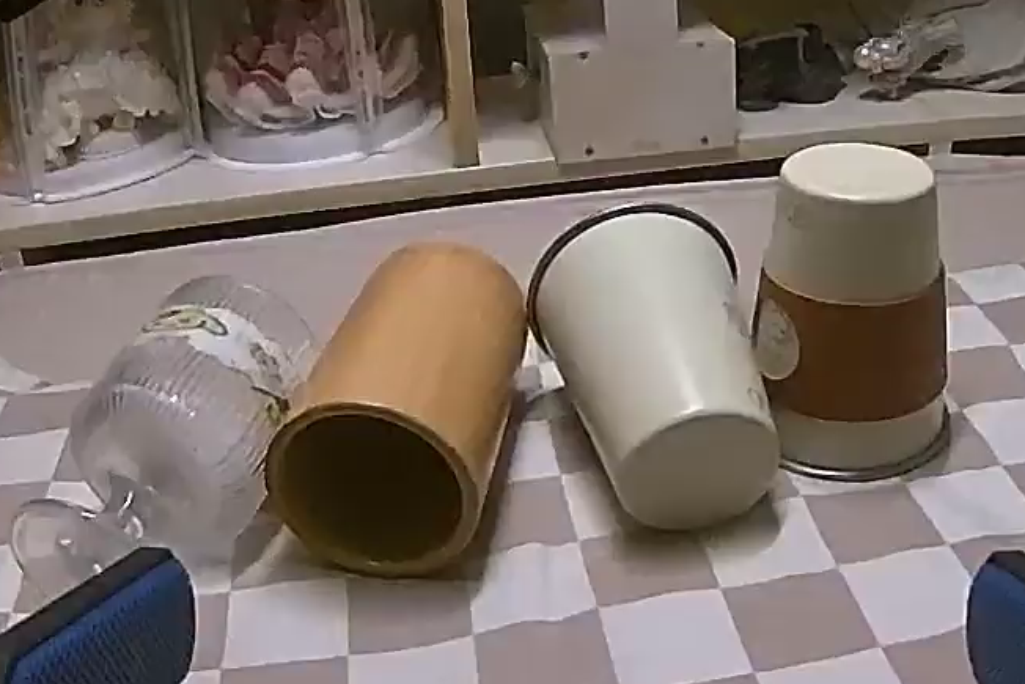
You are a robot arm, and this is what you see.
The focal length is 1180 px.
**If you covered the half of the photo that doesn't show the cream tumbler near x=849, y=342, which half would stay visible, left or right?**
right

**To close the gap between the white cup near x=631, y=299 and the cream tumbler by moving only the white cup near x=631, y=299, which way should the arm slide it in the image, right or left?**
right

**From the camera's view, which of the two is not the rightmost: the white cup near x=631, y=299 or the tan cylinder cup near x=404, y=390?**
the tan cylinder cup

